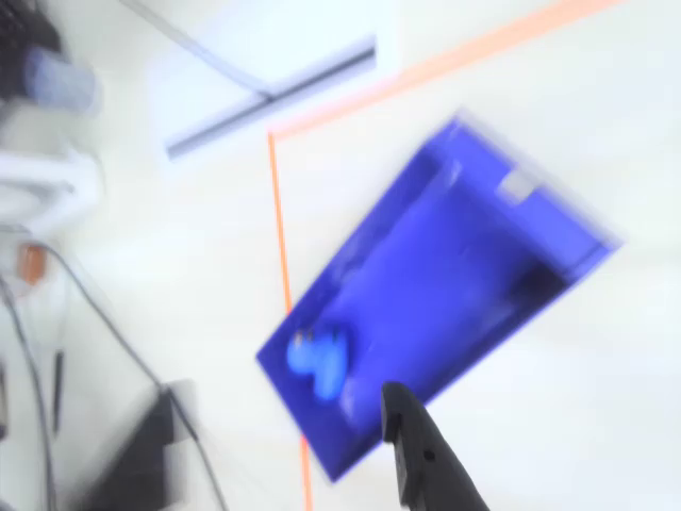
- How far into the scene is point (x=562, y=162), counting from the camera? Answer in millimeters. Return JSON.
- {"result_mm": 216}
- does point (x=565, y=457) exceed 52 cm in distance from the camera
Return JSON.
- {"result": false}
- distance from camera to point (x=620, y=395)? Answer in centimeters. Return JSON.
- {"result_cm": 20.1}
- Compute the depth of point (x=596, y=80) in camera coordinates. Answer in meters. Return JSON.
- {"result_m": 0.208}
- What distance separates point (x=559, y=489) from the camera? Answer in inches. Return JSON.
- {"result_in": 8.3}
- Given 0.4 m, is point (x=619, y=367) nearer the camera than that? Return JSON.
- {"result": true}
